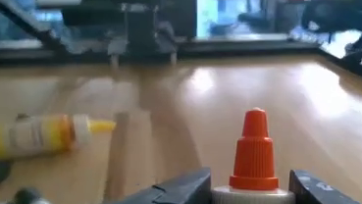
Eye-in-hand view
quick q: point (47, 31) farther from cam than the orange-red pointed cap at (254, 160)? Answer yes or no. -> yes
Distance of the orange-red pointed cap at (254, 160) relative to point (47, 31) in metres? -> 0.578 meters
How much distance separates the camera from point (235, 9) in metres? -> 3.441 meters
Say which is nearer to the lens: point (158, 8) or point (66, 14). -> point (158, 8)
